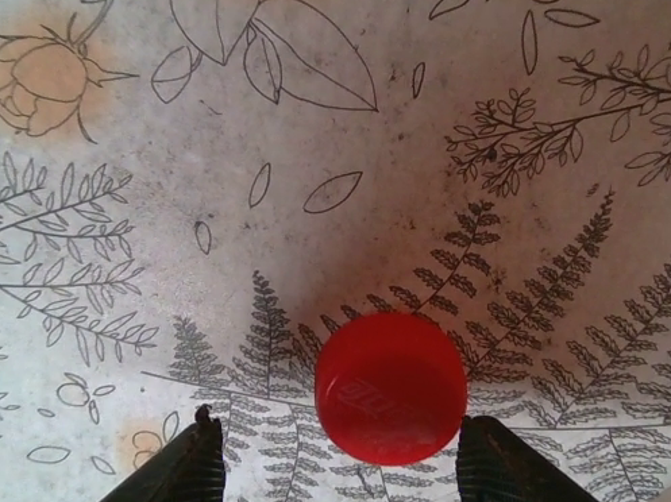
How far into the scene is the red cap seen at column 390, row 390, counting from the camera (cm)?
Its depth is about 9.7cm.
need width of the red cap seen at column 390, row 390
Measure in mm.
Approximately 28mm.
